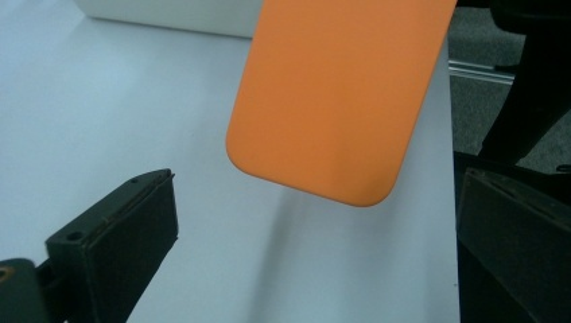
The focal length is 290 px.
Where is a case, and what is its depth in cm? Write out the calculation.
Position in the image: (337, 101)
Edge pixels: (248, 57), (420, 107)
Apparent size = √((420 - 248)² + (107 - 57)²) = 179 px
True size ≈ 7.4 cm
Distance from the camera = focal length × true size / apparent size = 290 × 7.4 / 179 = 12.0 cm
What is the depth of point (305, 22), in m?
0.118
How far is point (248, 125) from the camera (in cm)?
12.4
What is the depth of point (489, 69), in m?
1.214
